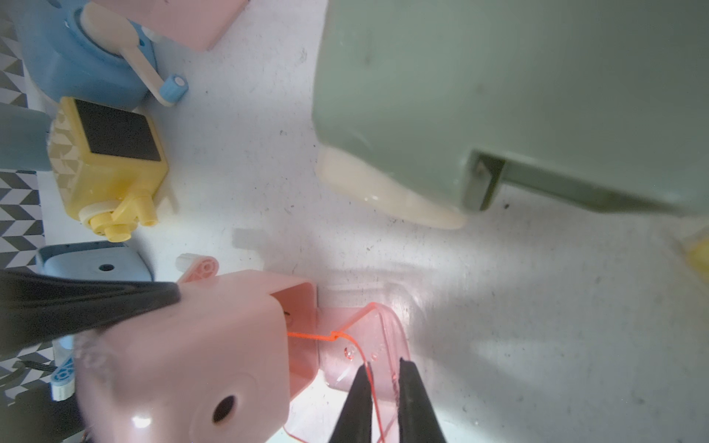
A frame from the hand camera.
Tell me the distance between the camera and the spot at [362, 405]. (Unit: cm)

7 centimetres or so.

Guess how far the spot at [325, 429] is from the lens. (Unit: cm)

Depth: 14 centimetres.

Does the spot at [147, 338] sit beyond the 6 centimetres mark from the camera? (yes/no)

Yes

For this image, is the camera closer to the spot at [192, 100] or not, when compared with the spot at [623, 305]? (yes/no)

No

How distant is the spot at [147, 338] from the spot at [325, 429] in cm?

Roughly 11 centimetres in a straight line.

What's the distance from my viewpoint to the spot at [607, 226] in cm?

8 centimetres, roughly.

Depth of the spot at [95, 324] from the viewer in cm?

8 centimetres from the camera.

